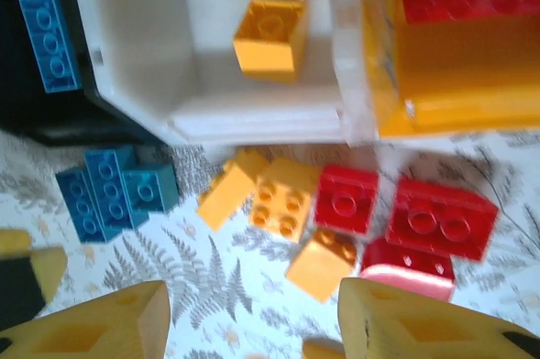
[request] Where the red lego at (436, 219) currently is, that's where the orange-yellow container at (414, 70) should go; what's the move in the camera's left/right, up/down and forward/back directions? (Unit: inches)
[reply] Right 1 in / down 3 in / forward 0 in.
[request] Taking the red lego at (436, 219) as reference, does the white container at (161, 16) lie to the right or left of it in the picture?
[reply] Left.
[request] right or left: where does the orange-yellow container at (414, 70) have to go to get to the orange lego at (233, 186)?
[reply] Left.
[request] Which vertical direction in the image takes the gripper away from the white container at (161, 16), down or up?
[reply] Down.
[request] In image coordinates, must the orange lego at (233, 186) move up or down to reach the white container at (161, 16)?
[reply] Up.
